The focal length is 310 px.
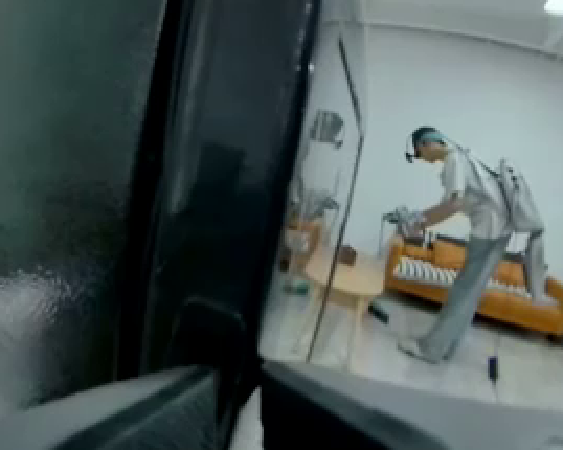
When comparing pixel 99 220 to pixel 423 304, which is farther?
pixel 423 304

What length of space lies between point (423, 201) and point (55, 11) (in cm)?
321.1

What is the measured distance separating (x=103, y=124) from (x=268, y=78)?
0.062m

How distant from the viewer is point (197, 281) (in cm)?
10.4

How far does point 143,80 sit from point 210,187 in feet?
0.150

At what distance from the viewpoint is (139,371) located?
0.108 m

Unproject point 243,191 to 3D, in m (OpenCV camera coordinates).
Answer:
(-0.012, -0.011, 0.100)

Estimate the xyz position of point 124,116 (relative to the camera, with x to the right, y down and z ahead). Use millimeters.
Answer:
(-55, -39, 99)

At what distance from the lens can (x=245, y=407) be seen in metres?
0.108

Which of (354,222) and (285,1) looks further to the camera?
(354,222)

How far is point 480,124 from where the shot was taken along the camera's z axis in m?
2.762

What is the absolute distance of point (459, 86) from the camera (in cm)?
278.1

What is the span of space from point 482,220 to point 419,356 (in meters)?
0.852

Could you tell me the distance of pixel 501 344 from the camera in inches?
82.26

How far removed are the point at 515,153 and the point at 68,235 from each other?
3.534 metres

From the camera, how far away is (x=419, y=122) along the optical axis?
2.915 meters

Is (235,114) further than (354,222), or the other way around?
(354,222)

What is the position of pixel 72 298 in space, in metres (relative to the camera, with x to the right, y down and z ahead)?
(-0.083, 0.031, 0.109)

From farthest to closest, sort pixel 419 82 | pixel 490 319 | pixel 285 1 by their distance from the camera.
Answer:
pixel 419 82, pixel 490 319, pixel 285 1

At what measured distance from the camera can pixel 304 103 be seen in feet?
0.320

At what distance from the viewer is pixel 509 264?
260.8cm

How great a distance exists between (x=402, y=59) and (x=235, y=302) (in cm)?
348.6

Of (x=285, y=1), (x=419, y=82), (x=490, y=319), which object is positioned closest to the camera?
(x=285, y=1)
